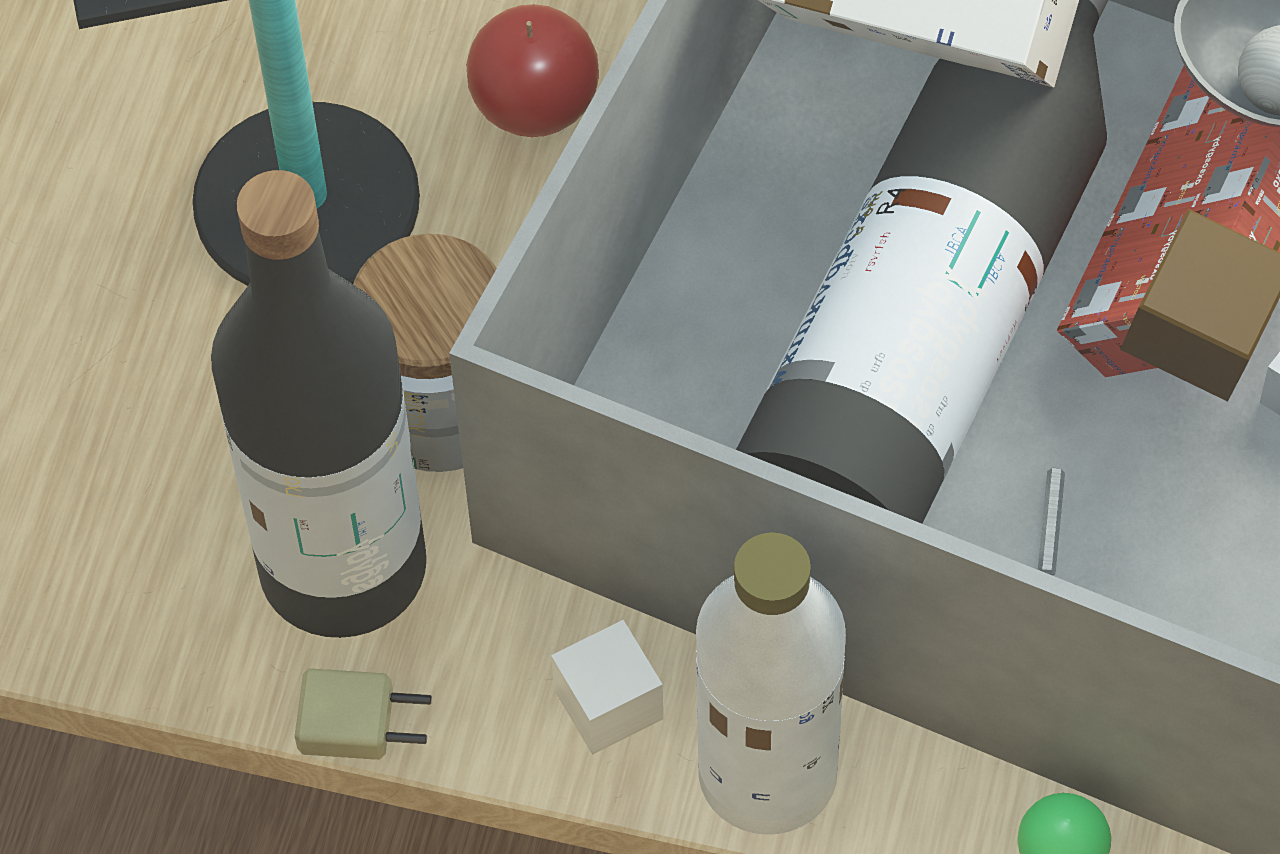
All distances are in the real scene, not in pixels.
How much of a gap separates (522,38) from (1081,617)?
43.6 cm

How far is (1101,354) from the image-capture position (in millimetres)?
1802

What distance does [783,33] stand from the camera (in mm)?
1915

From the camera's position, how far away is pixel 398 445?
1659 millimetres

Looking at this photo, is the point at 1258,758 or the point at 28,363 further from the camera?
the point at 28,363

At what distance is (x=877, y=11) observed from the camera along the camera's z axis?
1743mm

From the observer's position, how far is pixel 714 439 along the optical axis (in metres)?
1.806

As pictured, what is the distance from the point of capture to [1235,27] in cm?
179.1

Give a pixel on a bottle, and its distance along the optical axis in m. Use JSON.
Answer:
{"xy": [769, 690], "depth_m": 1.592}

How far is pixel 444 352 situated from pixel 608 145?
11.5 cm

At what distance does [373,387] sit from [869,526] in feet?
0.684

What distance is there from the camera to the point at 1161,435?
1.803 meters

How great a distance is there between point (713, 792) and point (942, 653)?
0.392 feet

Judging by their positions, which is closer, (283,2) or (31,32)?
(283,2)

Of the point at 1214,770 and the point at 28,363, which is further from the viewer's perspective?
the point at 28,363

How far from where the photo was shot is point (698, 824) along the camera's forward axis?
171.7cm

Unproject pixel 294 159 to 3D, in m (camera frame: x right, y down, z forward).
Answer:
(-0.159, -0.123, 1.825)

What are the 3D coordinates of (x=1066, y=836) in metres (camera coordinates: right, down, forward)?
(0.180, 0.173, 1.669)
